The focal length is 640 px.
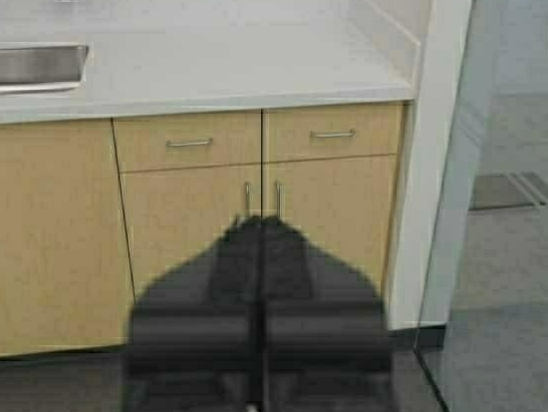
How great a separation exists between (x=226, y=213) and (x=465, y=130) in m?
0.593

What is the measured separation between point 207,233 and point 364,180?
0.403 metres

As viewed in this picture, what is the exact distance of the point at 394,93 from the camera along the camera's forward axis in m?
1.434

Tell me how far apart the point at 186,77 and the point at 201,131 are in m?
0.147

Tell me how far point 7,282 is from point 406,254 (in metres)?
0.990

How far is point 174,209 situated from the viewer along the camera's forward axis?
1520 millimetres

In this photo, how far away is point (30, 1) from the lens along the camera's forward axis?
5.663 feet

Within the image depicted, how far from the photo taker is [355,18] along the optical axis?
1.831 m

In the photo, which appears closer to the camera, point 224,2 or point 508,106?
point 508,106

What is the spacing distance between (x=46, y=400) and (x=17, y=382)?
0.365 ft

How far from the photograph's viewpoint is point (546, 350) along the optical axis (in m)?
1.510

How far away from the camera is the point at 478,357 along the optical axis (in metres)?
1.606

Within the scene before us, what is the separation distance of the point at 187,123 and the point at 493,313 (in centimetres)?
89.9

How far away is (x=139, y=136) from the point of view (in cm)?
141.0

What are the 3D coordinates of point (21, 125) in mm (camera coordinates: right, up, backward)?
(-534, 171, -1353)

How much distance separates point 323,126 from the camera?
1463 millimetres

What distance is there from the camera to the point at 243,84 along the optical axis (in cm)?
143.8

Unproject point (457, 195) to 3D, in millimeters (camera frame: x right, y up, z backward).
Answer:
(446, 27, -1546)

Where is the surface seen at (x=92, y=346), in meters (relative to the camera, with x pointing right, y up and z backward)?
(-0.480, -0.371, -1.695)
